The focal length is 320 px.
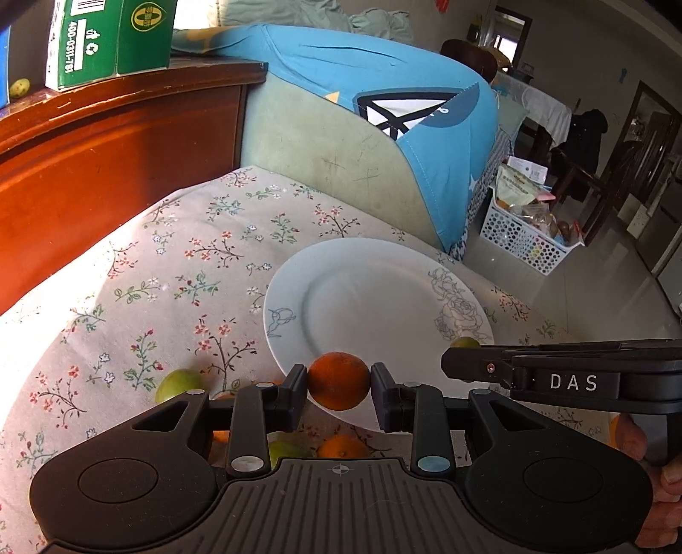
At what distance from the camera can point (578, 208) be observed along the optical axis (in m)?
1.98

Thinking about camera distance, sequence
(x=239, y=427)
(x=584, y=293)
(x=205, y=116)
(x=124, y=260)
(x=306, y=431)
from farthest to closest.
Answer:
(x=584, y=293), (x=205, y=116), (x=124, y=260), (x=306, y=431), (x=239, y=427)

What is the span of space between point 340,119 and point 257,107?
0.13 m

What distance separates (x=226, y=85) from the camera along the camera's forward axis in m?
0.30

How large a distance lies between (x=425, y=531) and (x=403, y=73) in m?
0.36

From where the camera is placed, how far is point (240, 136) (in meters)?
0.40

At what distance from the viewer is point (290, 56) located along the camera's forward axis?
1.029ft

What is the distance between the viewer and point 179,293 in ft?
0.82

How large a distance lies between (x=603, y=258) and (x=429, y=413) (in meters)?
2.64

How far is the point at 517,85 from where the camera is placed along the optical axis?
5.274 ft

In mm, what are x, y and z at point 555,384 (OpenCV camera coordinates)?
(80, 34, 96)

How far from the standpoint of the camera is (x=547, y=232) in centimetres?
99.8

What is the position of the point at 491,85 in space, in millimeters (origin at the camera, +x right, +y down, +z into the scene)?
(1026, -1430, 1658)

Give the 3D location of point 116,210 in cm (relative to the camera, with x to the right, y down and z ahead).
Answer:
(-24.8, -9.2, 27.8)

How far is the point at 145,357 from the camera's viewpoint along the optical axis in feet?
0.66

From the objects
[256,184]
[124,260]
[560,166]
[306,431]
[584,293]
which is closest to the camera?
[306,431]

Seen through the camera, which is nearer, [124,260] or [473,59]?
[124,260]

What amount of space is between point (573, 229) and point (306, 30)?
1215 millimetres

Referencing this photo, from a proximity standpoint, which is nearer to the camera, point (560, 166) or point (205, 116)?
point (205, 116)

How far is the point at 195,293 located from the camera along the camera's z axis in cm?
25.5

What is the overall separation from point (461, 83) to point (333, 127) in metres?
0.16

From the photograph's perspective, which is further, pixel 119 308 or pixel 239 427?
pixel 119 308

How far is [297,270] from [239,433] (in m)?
0.22
